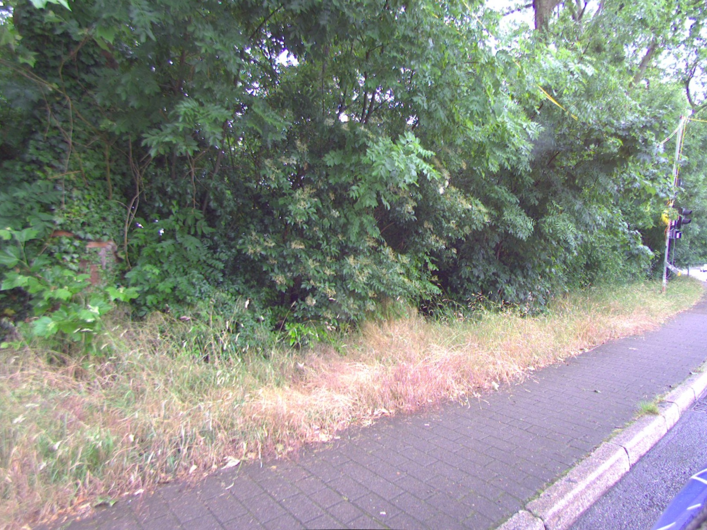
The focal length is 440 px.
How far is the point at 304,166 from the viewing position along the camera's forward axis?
4.42 meters

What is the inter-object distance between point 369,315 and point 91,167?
361 cm

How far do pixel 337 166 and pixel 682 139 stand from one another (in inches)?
588

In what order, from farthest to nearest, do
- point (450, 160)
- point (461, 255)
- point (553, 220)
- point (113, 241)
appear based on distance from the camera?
1. point (461, 255)
2. point (553, 220)
3. point (450, 160)
4. point (113, 241)

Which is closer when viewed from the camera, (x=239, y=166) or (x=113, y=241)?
(x=113, y=241)

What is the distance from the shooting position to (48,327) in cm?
297

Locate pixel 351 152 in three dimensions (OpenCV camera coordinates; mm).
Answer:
(-18, -1092, 4407)

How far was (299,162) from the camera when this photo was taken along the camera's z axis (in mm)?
4377

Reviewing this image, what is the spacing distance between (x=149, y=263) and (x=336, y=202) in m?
2.24

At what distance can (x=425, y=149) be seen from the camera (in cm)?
345

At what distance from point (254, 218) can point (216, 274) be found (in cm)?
72

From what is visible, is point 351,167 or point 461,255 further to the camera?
point 461,255

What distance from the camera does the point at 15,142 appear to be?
381 cm

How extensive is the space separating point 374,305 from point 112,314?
2759mm

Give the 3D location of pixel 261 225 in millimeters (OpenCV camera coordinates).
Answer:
(-1026, -431, 4900)

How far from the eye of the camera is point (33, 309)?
3.47 meters

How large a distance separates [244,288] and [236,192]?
3.34ft

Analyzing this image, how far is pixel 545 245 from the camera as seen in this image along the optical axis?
876 centimetres

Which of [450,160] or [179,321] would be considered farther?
[450,160]

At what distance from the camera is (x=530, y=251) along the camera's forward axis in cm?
870

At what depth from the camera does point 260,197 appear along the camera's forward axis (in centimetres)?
480

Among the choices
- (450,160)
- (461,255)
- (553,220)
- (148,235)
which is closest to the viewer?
(148,235)

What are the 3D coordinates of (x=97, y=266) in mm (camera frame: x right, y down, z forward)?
(-2335, 12, 4011)
